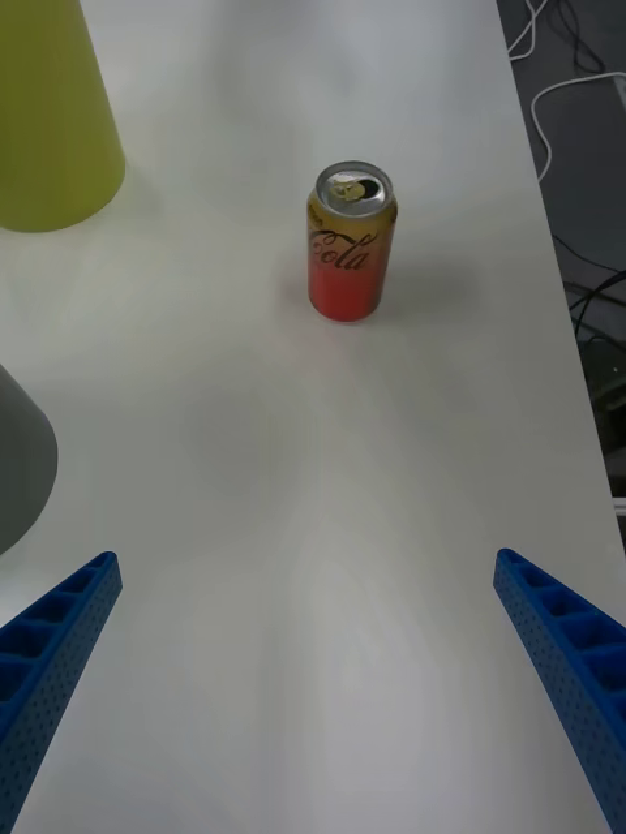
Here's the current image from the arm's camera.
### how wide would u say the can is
~6 cm.

